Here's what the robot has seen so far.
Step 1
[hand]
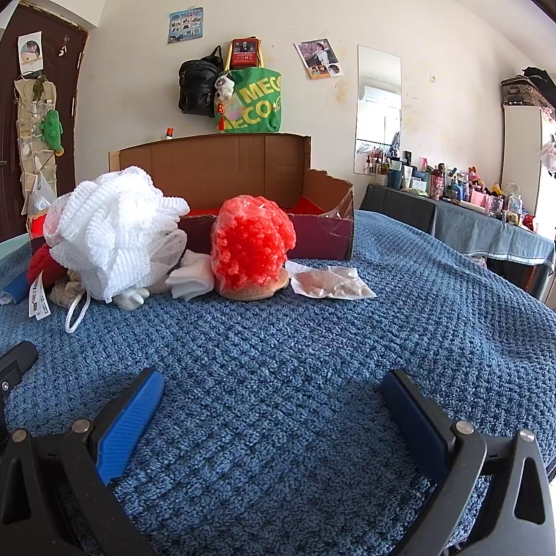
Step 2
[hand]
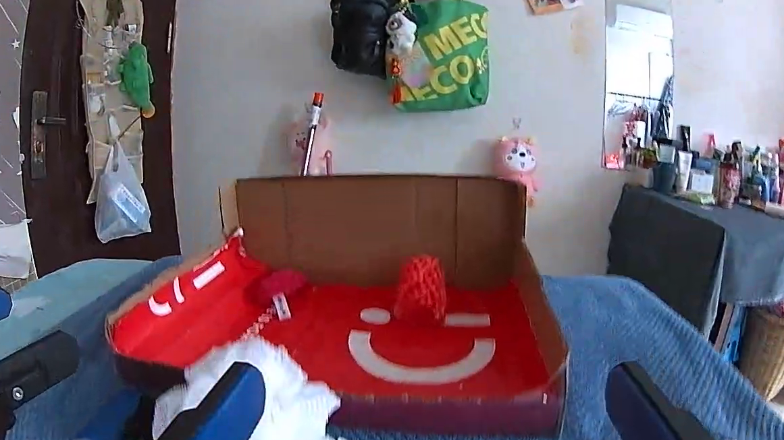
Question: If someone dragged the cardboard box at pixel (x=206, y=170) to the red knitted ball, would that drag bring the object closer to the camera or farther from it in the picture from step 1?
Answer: closer

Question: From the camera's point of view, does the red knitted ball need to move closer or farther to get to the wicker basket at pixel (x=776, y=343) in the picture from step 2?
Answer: farther

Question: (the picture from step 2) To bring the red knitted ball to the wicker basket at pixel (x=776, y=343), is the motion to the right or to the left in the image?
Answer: right

